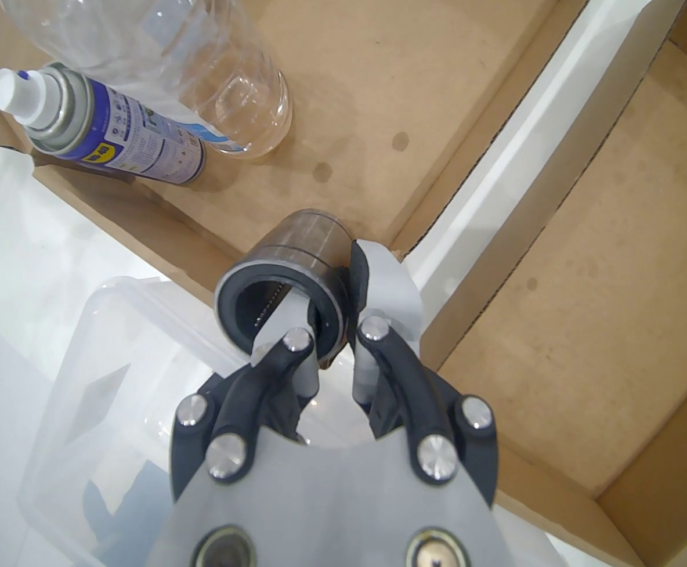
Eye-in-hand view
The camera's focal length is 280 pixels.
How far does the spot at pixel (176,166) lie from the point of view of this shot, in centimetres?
17.1 cm
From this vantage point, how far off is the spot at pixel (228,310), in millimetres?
104 mm
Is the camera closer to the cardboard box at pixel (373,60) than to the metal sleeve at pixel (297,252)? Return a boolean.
False
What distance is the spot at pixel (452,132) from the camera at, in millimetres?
179 mm
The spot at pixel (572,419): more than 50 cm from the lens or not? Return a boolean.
False
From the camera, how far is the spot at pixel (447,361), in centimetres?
20.7 cm
